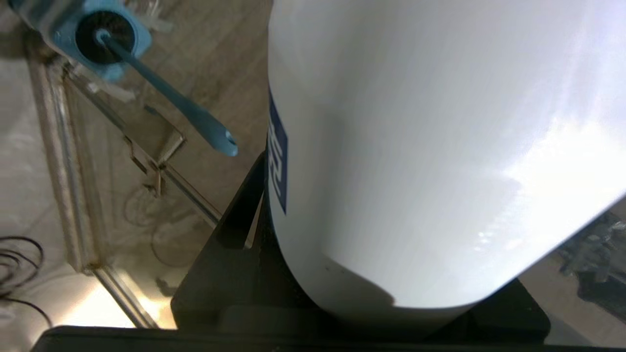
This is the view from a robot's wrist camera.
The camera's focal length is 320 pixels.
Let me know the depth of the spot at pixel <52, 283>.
657 millimeters

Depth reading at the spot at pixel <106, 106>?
442 millimeters

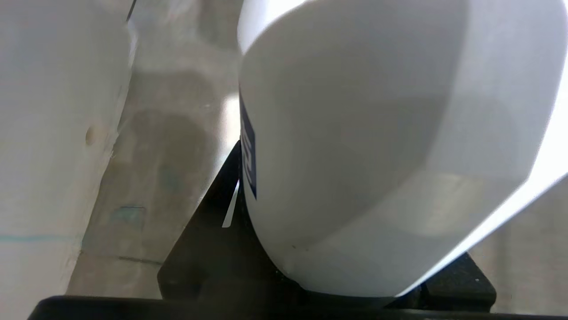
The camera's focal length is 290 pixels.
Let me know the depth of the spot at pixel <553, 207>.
381 millimeters

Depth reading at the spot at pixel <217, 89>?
336 millimeters

